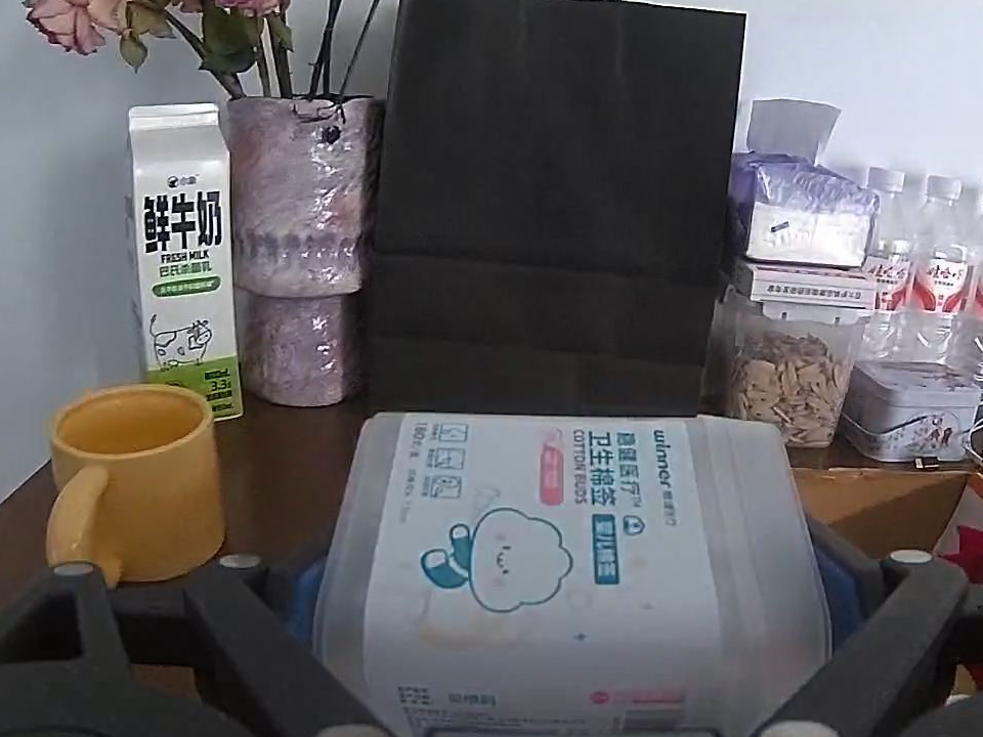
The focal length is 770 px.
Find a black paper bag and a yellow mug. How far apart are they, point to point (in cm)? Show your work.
Black paper bag: pixel (557, 137), depth ≈ 52.7 cm
Yellow mug: pixel (135, 456), depth ≈ 31.5 cm
Difference across the image ≈ 27.6 cm
Depth difference = 52.7 - 31.5 = 21.2 cm
Distance = √(difference across the image² + depth difference²) = √(27.6² + 21.2²) = 34.8 cm
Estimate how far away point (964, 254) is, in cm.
62.7
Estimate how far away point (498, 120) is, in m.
0.524
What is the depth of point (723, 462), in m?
0.125
